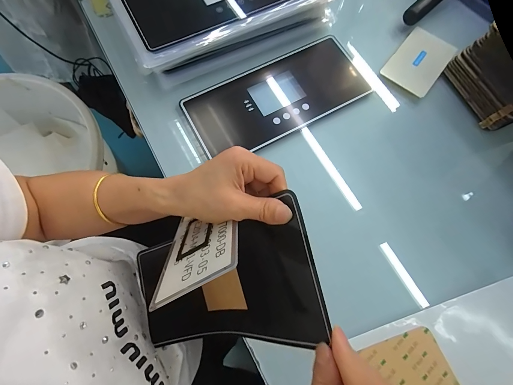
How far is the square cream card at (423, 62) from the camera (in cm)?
44.6
